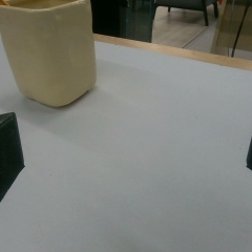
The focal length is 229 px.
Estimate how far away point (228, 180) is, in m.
0.187
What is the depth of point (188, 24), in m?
3.072
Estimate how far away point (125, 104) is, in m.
0.284
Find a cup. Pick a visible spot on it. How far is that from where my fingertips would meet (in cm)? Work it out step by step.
Where the fingertips would meet: pixel (136, 139), depth ≈ 11.2 cm
Cup: pixel (48, 49), depth ≈ 22.7 cm
Forward = object depth - fingertip depth = 22.7 - 11.2 = 11.5 cm
Right of the fingertips ≈ -7.8 cm
Down from the fingertips ≈ -8.2 cm
Distance = √(forward² + right² + down²) = √(11.5² + (-7.8)² + (-8.2)²) = 16.1 cm
